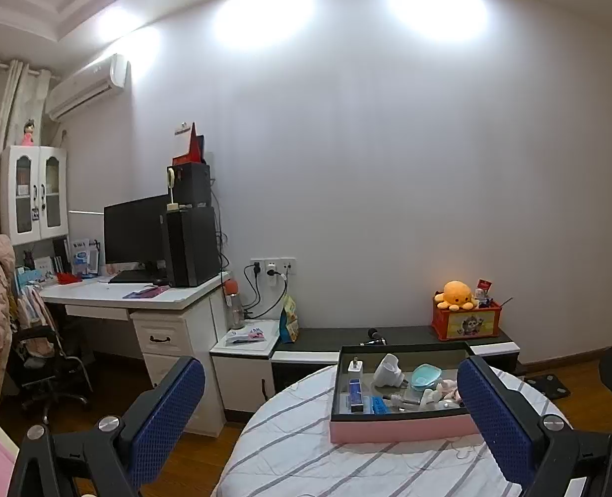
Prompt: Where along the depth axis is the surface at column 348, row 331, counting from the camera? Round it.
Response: It's roughly 1.58 m from the lens.

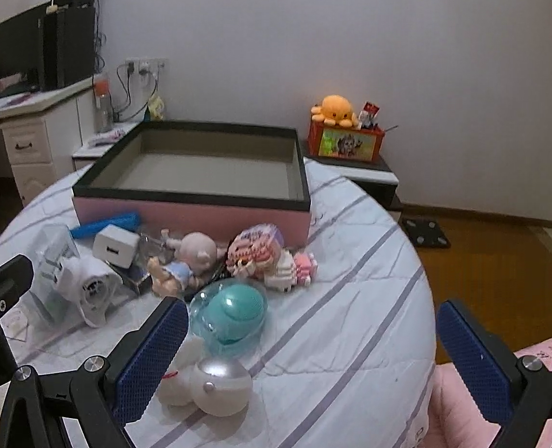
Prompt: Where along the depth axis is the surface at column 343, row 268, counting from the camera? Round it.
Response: It's roughly 0.31 m from the lens.

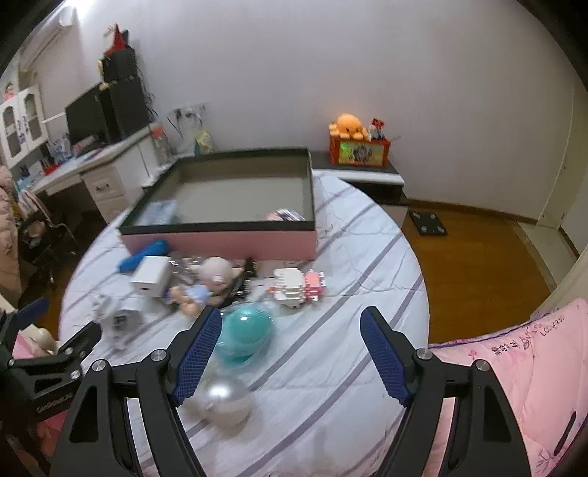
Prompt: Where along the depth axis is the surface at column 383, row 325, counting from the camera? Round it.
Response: It's roughly 0.09 m from the lens.

